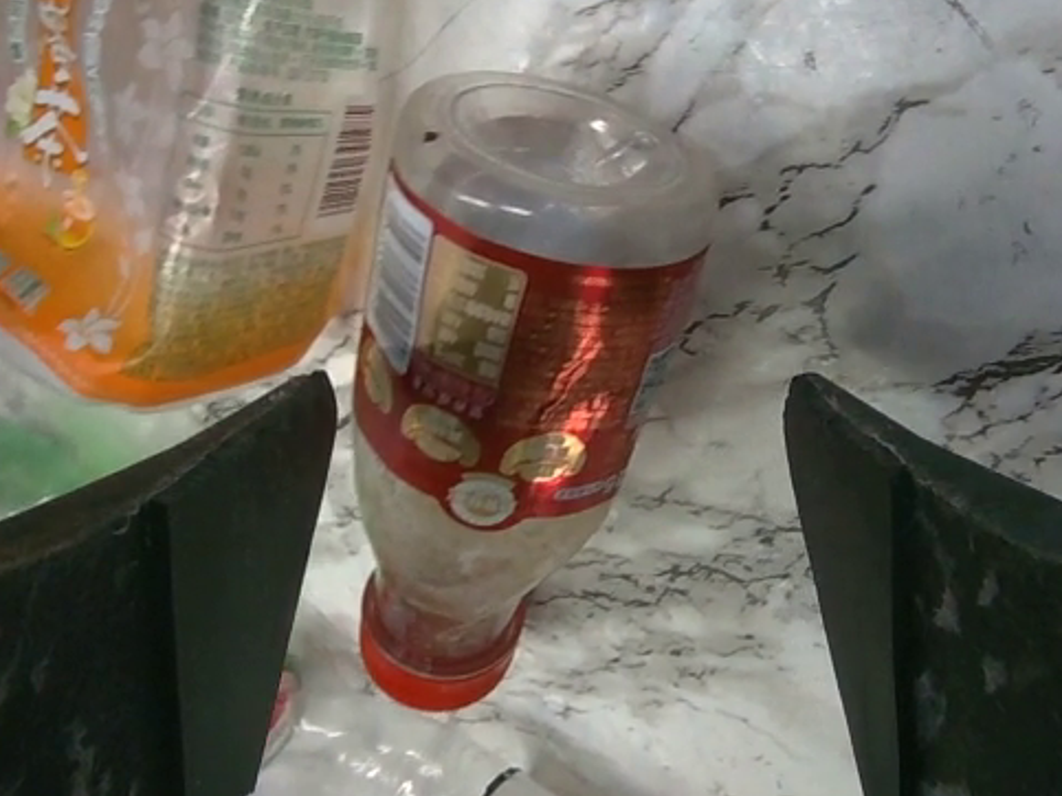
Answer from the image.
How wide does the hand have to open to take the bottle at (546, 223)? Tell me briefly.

Side to side, the width of the bottle at (546, 223) is about 5.3 centimetres.

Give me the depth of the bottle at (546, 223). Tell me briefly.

The distance from the camera to the bottle at (546, 223) is 12.6 centimetres.

